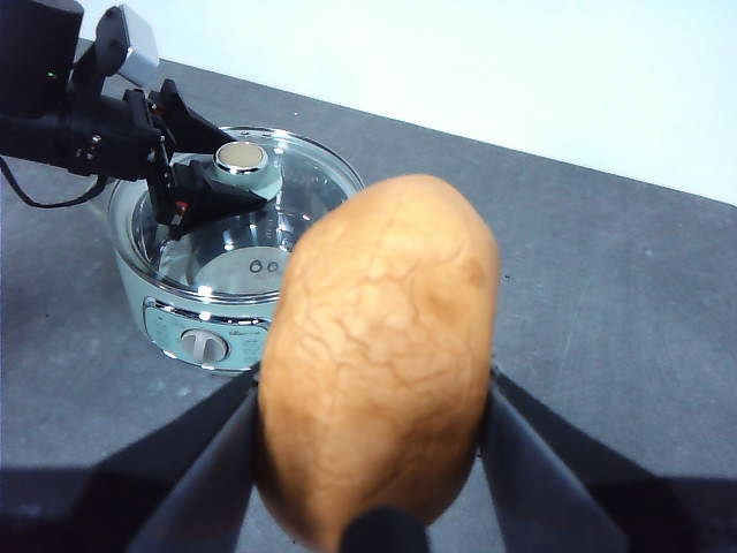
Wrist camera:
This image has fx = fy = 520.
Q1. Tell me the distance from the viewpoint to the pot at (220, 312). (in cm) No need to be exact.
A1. 42

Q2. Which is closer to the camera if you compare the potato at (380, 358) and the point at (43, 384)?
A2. potato at (380, 358)

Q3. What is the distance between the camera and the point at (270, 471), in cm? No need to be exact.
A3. 10

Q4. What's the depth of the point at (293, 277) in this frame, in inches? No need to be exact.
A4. 4

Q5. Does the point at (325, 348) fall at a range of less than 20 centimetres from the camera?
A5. yes

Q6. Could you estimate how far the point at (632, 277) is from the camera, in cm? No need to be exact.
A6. 68

